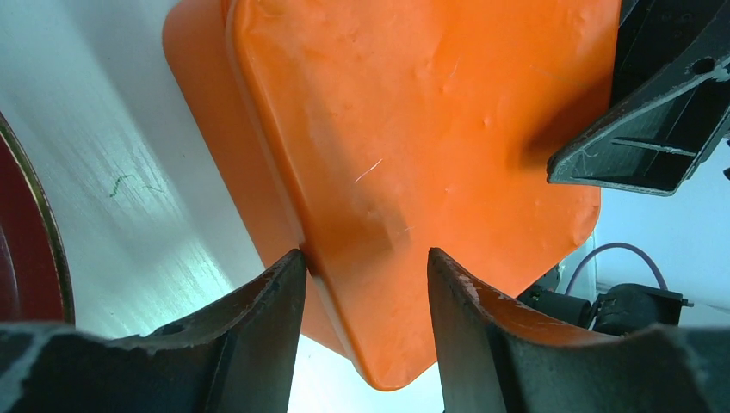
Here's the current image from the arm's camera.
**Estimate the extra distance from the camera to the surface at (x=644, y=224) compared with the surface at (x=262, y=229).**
Estimated 46.5 cm.

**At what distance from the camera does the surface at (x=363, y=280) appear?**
The depth is 14.7 cm.

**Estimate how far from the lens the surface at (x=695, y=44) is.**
Estimated at 16.8 cm.

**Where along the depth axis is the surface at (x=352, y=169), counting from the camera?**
It's roughly 13.2 cm from the lens.

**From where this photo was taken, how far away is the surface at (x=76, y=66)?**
Around 12.7 cm.

